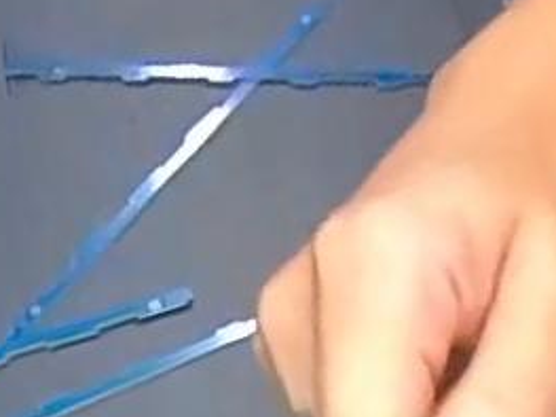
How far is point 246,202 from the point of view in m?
0.383

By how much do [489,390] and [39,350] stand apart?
0.175m

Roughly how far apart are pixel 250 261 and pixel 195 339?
0.094 ft

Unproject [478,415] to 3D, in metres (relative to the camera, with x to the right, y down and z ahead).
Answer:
(0.034, 0.035, 0.219)

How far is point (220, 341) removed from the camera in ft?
1.183

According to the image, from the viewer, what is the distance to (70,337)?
36.4cm

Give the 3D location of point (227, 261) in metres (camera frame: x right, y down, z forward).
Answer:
(-0.015, 0.015, 0.373)

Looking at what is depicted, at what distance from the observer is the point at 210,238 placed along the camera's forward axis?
37.6 centimetres

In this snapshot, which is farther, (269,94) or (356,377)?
(269,94)

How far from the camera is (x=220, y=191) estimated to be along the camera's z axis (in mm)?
384

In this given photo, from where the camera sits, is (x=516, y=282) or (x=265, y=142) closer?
(x=516, y=282)

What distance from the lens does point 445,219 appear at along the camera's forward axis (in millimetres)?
237

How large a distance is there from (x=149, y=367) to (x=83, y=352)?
0.063ft

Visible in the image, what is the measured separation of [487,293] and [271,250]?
14.3 cm

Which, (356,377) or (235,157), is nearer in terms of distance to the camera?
(356,377)

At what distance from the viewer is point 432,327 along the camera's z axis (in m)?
0.234

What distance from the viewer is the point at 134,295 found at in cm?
36.8

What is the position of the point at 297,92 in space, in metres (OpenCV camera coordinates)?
(0.006, -0.036, 0.401)

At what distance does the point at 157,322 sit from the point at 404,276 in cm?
14.6

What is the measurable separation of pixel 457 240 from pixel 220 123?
6.73 inches

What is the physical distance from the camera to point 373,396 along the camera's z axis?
0.228m

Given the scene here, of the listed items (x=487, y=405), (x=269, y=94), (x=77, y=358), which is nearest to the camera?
(x=487, y=405)

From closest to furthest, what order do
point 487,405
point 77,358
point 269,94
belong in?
point 487,405
point 77,358
point 269,94
